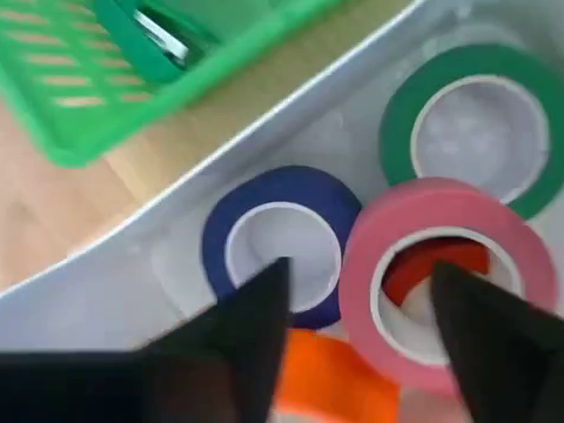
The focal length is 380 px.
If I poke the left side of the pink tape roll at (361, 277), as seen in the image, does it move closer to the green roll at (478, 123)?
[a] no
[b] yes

[b]

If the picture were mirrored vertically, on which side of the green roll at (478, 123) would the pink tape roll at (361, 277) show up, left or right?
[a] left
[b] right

[a]

